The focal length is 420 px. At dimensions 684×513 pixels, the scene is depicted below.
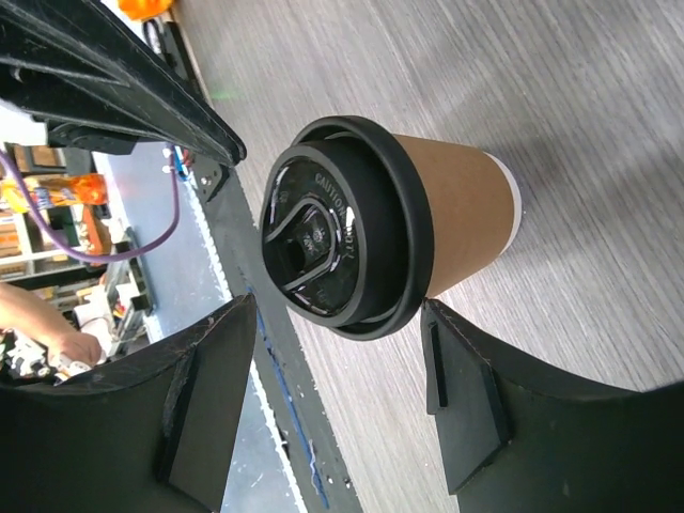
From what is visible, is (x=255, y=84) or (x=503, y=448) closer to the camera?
(x=503, y=448)

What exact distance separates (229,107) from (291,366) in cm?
26.1

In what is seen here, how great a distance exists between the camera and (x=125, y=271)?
844 millimetres

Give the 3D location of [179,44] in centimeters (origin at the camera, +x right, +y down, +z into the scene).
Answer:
(-18.1, -23.3, 45.6)

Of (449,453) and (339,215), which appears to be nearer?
(449,453)

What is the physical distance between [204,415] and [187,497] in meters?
0.02

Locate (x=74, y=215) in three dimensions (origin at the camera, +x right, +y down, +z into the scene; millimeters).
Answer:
(-2092, -316, 3221)

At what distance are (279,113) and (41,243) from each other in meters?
3.76

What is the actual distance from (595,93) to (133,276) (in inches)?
31.39

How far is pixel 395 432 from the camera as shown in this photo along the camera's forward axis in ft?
1.01

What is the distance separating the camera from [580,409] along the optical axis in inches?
1.91

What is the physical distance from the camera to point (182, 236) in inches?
22.63

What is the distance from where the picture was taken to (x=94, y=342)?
2.900ft

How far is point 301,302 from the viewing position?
169 mm

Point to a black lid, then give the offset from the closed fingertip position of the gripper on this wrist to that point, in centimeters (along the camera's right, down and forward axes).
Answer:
(335, 242), offset (0.0, -2.3, -0.3)

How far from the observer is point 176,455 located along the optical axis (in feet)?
0.26

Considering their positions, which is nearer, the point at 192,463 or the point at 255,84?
the point at 192,463

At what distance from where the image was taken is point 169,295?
0.68 meters
